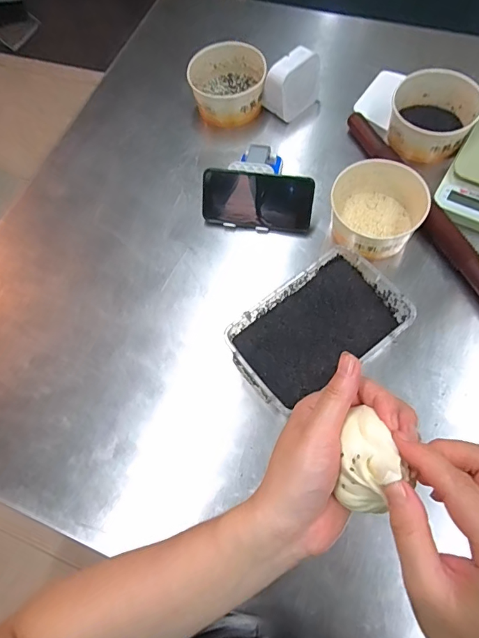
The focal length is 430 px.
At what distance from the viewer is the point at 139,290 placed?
0.65 m

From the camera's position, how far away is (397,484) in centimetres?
24.1

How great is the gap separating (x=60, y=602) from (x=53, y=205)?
23.50 inches

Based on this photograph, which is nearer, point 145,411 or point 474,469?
point 474,469

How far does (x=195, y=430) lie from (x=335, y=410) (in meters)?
0.34

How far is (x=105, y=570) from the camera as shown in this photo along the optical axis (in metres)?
0.30

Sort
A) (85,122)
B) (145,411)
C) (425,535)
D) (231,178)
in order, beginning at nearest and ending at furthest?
(425,535) < (145,411) < (231,178) < (85,122)

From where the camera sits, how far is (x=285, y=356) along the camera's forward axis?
551 millimetres

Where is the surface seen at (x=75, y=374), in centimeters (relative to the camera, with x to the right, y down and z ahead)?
(-22.6, 7.7, 59.7)

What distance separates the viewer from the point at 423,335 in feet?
1.91

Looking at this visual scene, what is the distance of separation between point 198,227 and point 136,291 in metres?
0.14

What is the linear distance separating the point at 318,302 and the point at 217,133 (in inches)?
17.03

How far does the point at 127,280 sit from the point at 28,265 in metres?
0.16

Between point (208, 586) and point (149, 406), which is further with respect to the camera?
point (149, 406)

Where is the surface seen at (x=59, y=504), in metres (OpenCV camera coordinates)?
(-0.221, 0.227, 0.531)

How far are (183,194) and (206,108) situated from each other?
167 mm

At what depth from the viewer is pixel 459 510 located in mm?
220

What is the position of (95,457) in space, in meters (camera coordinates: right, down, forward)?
(-0.183, 0.175, 0.551)

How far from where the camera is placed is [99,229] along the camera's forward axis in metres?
0.69

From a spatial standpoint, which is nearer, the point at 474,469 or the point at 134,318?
the point at 474,469

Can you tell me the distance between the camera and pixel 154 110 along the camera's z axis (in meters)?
0.80

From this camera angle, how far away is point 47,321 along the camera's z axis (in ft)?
2.09

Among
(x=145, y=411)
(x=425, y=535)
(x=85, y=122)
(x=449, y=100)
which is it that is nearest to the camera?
(x=425, y=535)
